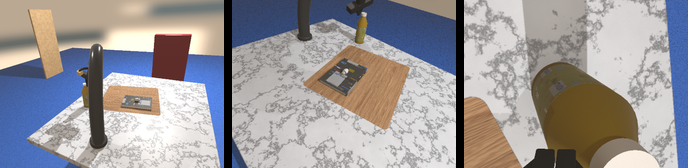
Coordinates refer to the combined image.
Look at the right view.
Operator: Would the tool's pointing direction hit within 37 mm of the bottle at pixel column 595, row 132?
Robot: yes
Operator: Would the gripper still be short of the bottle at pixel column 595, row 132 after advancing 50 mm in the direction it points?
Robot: no
